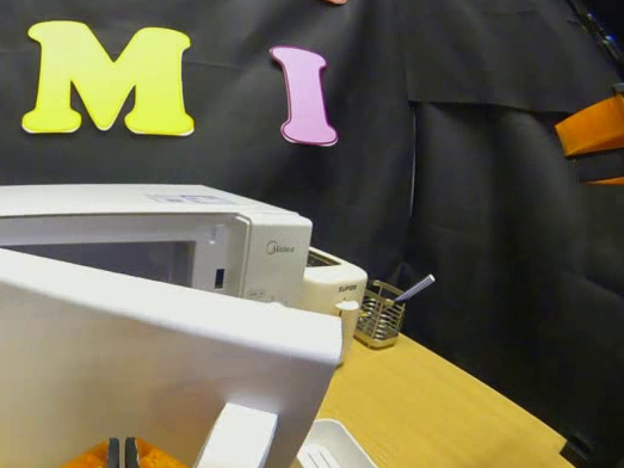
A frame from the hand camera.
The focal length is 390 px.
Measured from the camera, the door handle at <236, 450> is 10.9cm away.
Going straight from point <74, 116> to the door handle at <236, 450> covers 70.0cm.
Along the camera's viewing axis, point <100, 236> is 26.2cm out.
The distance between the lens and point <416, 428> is 43.1cm.
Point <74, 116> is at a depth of 57.6cm.
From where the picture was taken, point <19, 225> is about 21.6cm away.
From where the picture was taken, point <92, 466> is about 8.8cm away.
